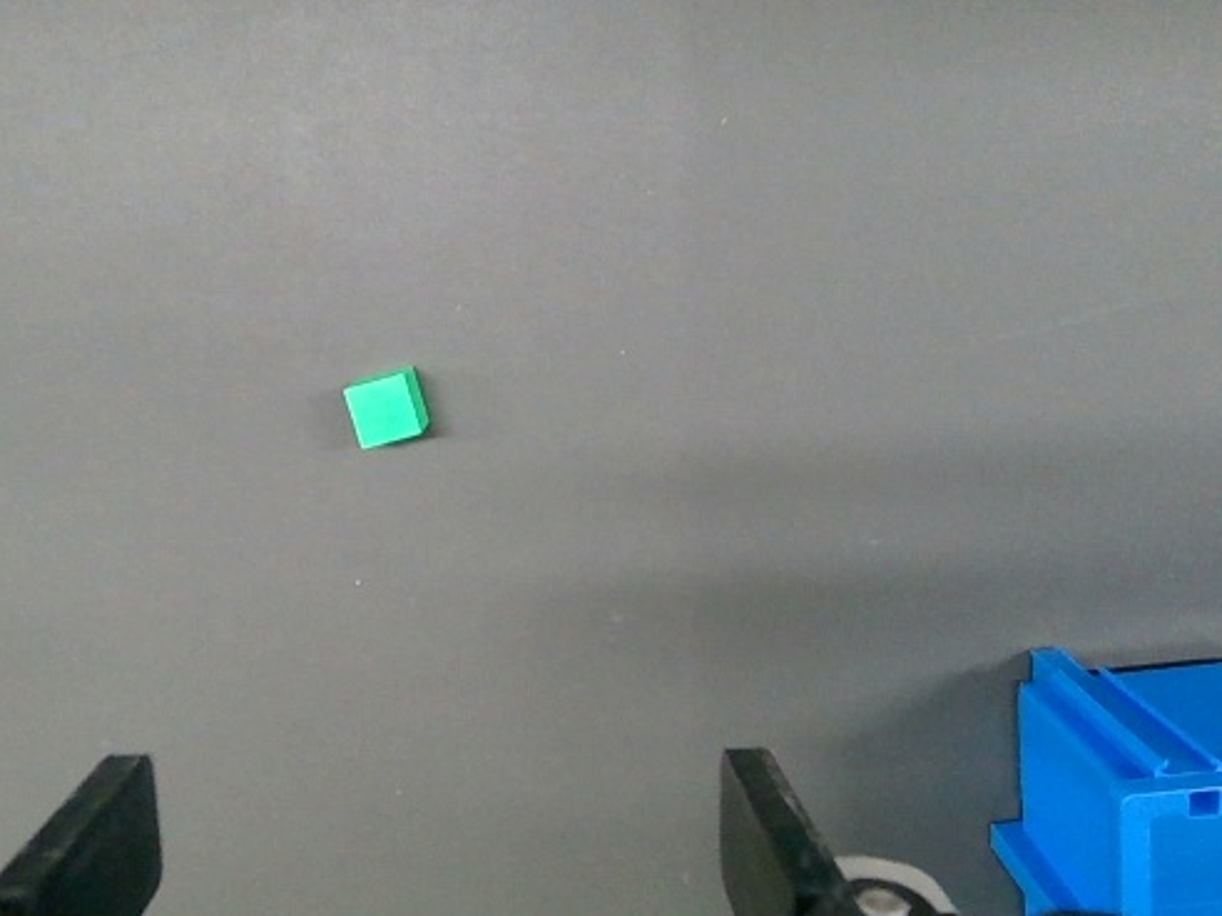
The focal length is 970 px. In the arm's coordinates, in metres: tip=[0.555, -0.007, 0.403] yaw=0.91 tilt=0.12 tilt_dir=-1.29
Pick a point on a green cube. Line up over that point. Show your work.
Green cube: at (387, 404)
Where the gripper would land: (536, 426)
Offset right in the picture ≈ -0.081 m
Offset up in the picture ≈ 0.019 m
Picture right, in the arm's axes = (cos(yaw), sin(yaw)) = (cos(0.91), sin(0.91)) = (0.614, 0.790)
Picture up, in the arm's axes = (-sin(yaw), cos(yaw)) = (-0.790, 0.614)
Move = offset right × picture right + offset up × picture up = -0.081 × (0.614, 0.790) + 0.019 × (-0.790, 0.614) = (-0.065, -0.052) m
New position = tip + move = (0.555, -0.007) + (-0.065, -0.052) = (0.490, -0.059) m
Distance to move = √((-0.065)² + (-0.052)²) = 0.083 m
Lined up to begin with (within 0.02 m)? 0.083 ≥ 0.02, so no
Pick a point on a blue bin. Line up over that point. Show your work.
Blue bin: at (1156, 770)
Where the gripper would land: (536, 426)
Offset right in the picture ≈ 0.296 m
Offset up in the picture ≈ -0.148 m
Picture right, in the arm's axes = (cos(yaw), sin(yaw)) = (cos(0.91), sin(0.91)) = (0.614, 0.790)
Picture up, in the arm's axes = (-sin(yaw), cos(yaw)) = (-0.790, 0.614)
Move = offset right × picture right + offset up × picture up = 0.296 × (0.614, 0.790) + (-0.148) × (-0.790, 0.614) = (0.299, 0.143) m
New position = tip + move = (0.555, -0.007) + (0.299, 0.143) = (0.854, 0.136) m
Distance to move = √(0.299² + 0.143²) = 0.331 m
Lined up to begin with (within 0.02 m)? 0.331 ≥ 0.02, so no
